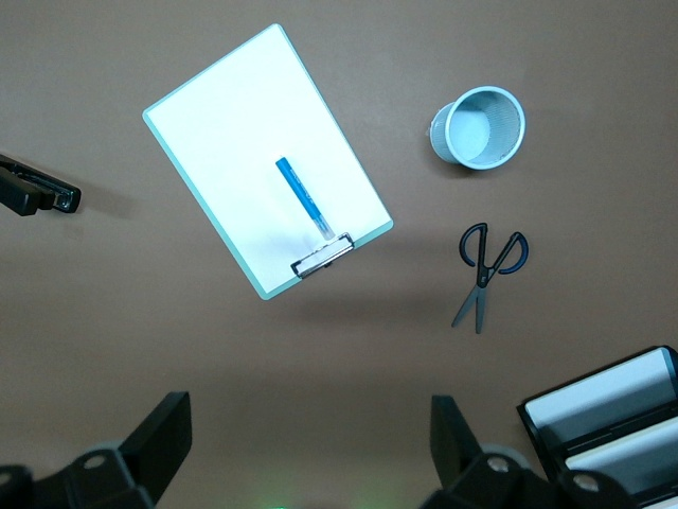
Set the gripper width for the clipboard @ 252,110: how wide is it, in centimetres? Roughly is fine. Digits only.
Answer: 22
